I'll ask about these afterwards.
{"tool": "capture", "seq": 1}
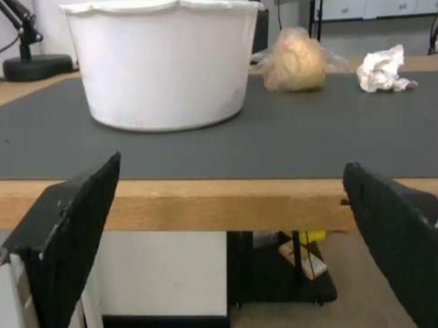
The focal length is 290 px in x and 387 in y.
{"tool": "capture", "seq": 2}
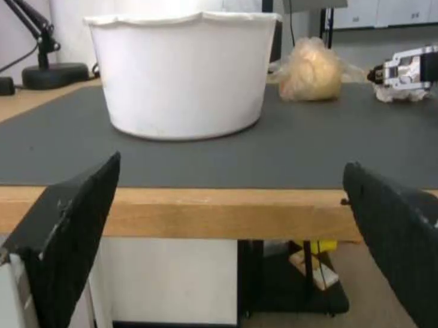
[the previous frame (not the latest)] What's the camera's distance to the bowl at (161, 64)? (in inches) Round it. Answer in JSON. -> {"estimate_in": 11}
